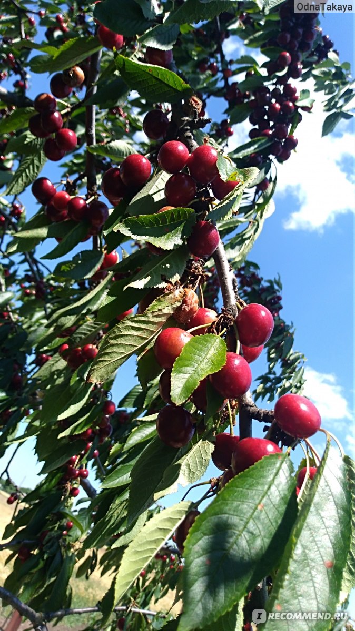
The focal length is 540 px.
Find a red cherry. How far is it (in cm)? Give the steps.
Location: (251, 452)
Endpoints: (232, 461), (273, 442)
Size in pixels = √((273 - 232)² + (461 - 442)²) = 45 px
Physical size ≈ 2.0 cm
Distance = focal length · physical size / size in pixels = 540 · 2.0 / 45 = 24.0 cm
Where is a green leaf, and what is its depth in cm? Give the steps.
Location: (146, 546)
Endpoints: (102, 622), (180, 501)
Size in pixels = √((180 - 102)² + (622 - 501)²) = 144 px
Physical size ≈ 7.1 cm
Distance = focal length · physical size / size in pixels = 540 · 7.1 / 144 = 26.6 cm
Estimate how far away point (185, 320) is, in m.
0.286
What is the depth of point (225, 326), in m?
0.277
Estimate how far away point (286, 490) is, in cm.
21.3
